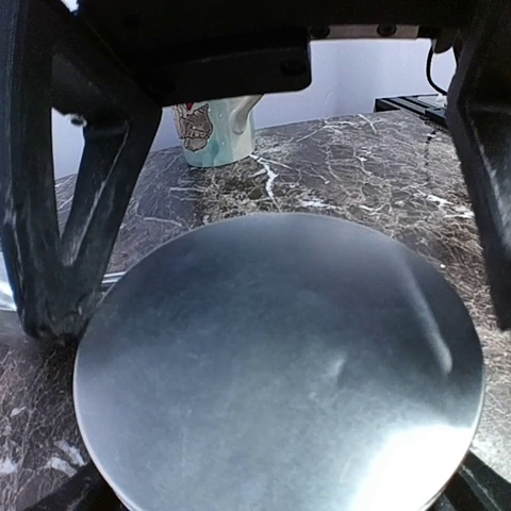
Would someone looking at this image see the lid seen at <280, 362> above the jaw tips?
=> yep
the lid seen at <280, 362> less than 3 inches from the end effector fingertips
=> yep
